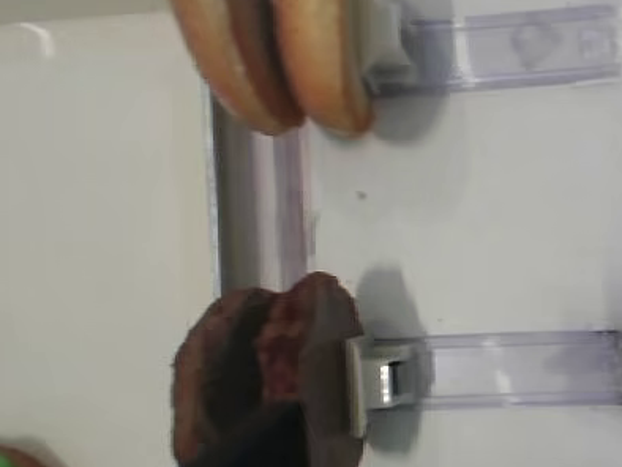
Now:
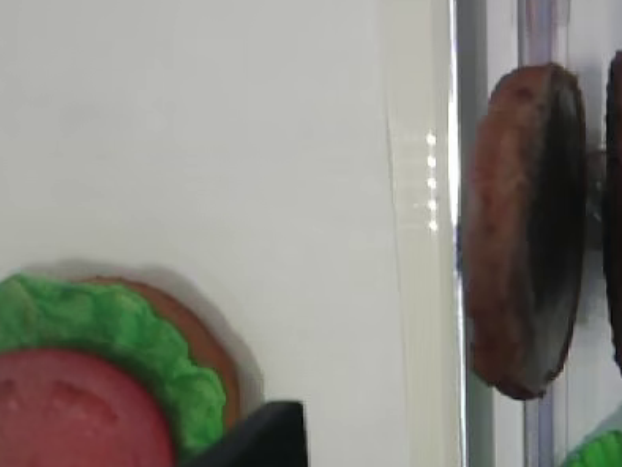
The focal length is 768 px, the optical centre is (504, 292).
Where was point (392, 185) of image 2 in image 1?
hidden
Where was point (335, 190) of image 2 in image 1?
[154, 375]
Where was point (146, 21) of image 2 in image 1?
[31, 265]
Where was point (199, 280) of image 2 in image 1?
[56, 445]
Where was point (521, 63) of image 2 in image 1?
[284, 283]
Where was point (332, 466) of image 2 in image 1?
out of view
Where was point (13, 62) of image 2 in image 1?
out of view
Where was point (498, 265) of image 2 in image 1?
[184, 422]
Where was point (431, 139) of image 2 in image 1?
hidden
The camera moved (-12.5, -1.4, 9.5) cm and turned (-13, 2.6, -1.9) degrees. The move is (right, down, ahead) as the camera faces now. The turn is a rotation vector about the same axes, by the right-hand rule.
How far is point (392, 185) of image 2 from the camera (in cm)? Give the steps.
Same point in image 1: hidden, so can't triangulate
Depth by eye ≈ 26.4 cm
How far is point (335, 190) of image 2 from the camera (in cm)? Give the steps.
Same point in image 1: (154, 375)
Lens distortion: small
With the camera's turn undone = (154, 375) rotated by (13, -2.6, 1.9) degrees = (110, 187)
Shift in x = 110 - 335 = -225 px
Pixels from centre = 110 - 504 = -394 px
Depth = (focal length × move right - pixels from centre × move ahead) / shift = (768 × (-12.5) - (-394) × 9.5) / (-225) = (-9600 - (-3743)) / (-225) = -5857 / (-225) = 26.0 cm
